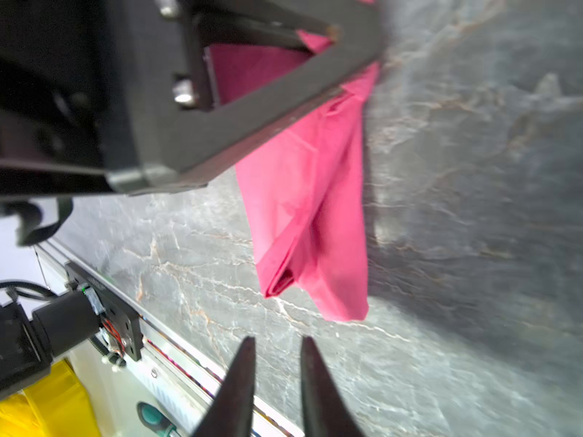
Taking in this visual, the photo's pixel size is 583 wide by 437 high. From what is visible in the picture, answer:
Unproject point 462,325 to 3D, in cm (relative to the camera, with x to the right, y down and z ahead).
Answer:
(6.6, 3.9, 10.1)

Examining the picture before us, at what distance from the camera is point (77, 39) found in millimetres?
56

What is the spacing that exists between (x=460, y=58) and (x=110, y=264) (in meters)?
0.36

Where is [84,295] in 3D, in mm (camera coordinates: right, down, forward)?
(-275, 95, 312)

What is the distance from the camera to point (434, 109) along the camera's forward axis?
0.281ft

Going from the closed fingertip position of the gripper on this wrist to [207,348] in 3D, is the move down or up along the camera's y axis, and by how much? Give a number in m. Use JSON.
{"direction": "down", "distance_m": 0.059}

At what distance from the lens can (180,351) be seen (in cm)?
24.4

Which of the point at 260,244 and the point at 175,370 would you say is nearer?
the point at 260,244

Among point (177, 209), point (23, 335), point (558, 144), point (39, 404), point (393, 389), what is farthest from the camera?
point (39, 404)

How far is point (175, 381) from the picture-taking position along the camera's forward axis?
0.27m

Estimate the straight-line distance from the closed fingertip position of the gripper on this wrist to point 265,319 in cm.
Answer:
6.8

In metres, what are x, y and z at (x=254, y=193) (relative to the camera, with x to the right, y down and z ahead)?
(-0.020, -0.013, 0.129)

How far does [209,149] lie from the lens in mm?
65

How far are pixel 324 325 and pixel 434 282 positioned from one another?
0.200ft

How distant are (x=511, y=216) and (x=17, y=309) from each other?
421mm

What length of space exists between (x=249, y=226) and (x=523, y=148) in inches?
4.70

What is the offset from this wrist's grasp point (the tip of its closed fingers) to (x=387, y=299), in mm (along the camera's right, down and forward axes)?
(49, -13, 19)

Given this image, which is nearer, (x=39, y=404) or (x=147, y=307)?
(x=147, y=307)

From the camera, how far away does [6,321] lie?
0.24 metres

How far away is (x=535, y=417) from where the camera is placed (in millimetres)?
98

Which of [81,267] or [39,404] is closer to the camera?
[81,267]

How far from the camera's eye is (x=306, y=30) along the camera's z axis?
0.260 ft

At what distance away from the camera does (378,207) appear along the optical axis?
0.342 ft

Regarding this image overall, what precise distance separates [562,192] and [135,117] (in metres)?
0.12

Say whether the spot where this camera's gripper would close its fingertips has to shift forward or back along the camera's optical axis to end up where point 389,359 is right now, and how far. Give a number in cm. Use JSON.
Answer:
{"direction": "forward", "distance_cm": 2.6}

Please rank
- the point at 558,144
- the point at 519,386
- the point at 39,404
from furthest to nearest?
the point at 39,404 > the point at 519,386 > the point at 558,144
